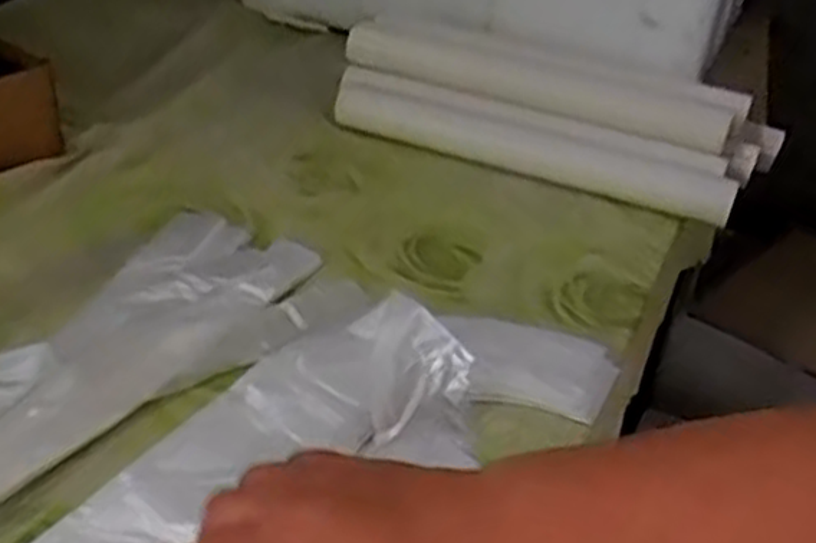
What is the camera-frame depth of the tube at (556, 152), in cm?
85.2
